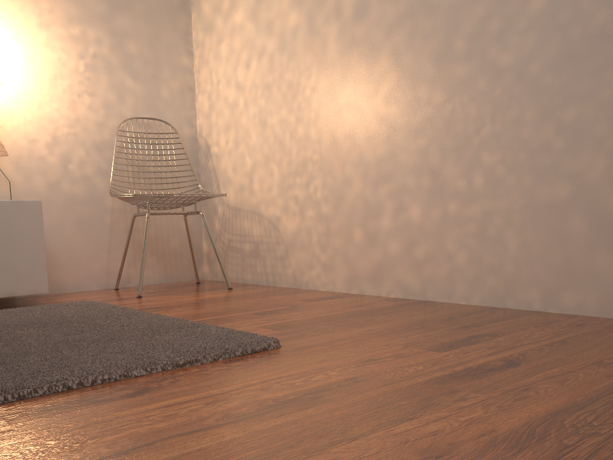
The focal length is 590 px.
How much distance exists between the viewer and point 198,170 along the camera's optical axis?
3.46 meters

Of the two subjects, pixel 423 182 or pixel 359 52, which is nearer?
pixel 423 182

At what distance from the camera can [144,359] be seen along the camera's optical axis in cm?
126

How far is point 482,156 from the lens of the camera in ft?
6.76

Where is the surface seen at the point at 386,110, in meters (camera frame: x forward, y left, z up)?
(2.38, -0.31, 0.46)

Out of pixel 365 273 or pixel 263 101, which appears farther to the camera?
pixel 263 101

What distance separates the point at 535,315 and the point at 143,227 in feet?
7.03

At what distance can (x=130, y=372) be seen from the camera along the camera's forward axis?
1.19m

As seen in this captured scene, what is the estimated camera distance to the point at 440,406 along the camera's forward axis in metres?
0.95

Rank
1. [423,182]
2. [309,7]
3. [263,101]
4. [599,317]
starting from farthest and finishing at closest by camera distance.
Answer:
[263,101], [309,7], [423,182], [599,317]

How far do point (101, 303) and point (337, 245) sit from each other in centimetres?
102

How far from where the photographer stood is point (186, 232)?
340 centimetres

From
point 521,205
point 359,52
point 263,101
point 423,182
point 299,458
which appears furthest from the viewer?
point 263,101

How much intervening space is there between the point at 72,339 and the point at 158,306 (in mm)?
775

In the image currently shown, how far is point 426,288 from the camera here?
2.25m

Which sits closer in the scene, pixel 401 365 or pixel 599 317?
pixel 401 365

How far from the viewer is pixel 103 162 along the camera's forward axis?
10.1 feet

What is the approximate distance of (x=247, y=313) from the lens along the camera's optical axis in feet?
6.74

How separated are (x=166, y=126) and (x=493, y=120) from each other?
193 cm

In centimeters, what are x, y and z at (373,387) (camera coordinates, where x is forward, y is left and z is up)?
(107, -12, -29)

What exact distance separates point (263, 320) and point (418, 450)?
1.15 meters

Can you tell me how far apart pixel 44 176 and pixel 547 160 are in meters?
2.27

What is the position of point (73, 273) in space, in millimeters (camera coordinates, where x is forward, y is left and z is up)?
(2964, 1188, -222)
